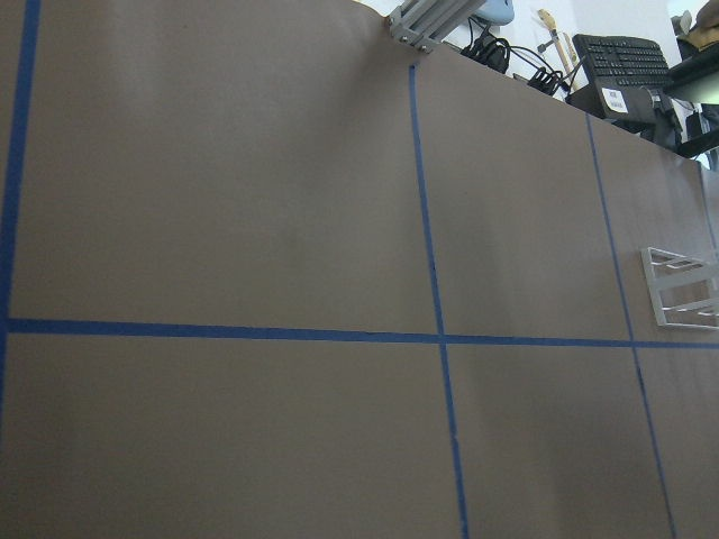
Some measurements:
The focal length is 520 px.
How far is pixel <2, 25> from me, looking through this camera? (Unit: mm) 395
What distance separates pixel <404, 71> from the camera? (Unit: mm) 647
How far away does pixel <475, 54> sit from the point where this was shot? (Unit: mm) 844
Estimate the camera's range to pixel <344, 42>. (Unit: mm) 599
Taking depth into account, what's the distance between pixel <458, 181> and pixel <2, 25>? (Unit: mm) 479
